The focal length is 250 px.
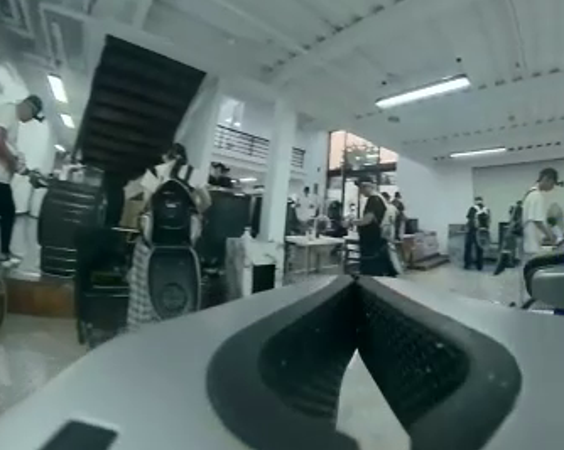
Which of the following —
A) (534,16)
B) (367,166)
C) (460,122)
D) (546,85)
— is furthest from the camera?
(367,166)

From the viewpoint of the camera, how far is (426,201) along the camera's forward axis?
554.2cm

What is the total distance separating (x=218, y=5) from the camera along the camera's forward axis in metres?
1.90

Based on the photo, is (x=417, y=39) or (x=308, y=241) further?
(x=308, y=241)

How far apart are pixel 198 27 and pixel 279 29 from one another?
895 mm

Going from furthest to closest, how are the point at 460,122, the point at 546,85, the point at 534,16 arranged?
the point at 460,122
the point at 546,85
the point at 534,16

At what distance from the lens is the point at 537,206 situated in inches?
68.54

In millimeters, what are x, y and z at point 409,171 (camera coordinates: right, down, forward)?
(3206, -1283, 5862)

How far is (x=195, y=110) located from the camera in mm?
3562

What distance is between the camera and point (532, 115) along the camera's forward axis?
2.76 metres

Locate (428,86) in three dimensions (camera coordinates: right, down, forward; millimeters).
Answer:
(1577, -1496, 2218)

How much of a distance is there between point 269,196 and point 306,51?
1.82 metres

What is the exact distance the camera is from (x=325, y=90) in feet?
10.99

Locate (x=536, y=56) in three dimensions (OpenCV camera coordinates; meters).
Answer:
(2.775, -1.757, 1.505)

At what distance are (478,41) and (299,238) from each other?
337.8cm

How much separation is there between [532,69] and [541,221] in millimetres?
1966

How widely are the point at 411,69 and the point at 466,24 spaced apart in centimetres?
99.3

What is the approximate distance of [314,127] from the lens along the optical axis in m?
5.31

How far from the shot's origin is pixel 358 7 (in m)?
1.65

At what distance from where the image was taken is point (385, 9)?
156.1 cm

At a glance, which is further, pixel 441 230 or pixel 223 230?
pixel 441 230

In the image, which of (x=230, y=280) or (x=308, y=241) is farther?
(x=308, y=241)

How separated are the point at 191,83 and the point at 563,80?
5.07 metres
